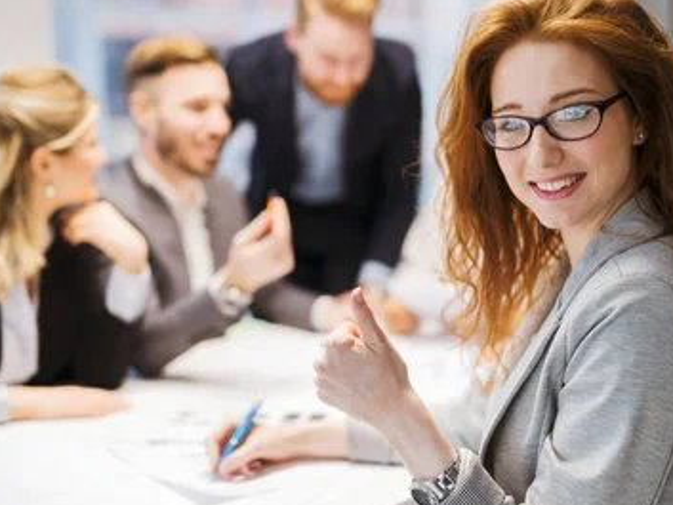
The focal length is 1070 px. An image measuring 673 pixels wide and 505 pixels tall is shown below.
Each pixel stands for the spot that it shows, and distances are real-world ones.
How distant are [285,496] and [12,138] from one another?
0.94m

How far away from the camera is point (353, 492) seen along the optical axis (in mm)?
1620

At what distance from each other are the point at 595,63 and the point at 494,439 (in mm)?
484

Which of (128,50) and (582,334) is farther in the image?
(128,50)

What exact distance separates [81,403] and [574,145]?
45.0 inches

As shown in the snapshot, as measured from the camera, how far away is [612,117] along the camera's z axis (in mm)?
1340

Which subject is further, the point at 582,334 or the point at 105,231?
the point at 105,231

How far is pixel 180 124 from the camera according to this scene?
2.50m

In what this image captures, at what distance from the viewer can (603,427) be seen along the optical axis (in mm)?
1177

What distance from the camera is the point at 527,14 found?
4.47ft

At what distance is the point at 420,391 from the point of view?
86.6 inches

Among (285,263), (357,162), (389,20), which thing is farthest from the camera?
(389,20)

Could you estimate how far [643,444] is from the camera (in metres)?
1.16

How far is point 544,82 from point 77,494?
0.90 m

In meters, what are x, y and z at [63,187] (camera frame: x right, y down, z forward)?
(-0.55, -0.13, 2.14)

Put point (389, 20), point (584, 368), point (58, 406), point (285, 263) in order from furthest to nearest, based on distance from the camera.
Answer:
point (389, 20) → point (285, 263) → point (58, 406) → point (584, 368)

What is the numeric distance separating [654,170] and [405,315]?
148 centimetres

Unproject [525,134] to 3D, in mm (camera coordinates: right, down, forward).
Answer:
(241, -151, 1374)

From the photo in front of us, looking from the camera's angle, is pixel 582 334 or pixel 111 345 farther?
pixel 111 345

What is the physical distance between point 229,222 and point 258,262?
0.90 feet

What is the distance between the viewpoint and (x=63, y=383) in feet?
7.10

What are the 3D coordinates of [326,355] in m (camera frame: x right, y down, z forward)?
(-0.01, 0.13, 1.34)

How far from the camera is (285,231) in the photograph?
244cm
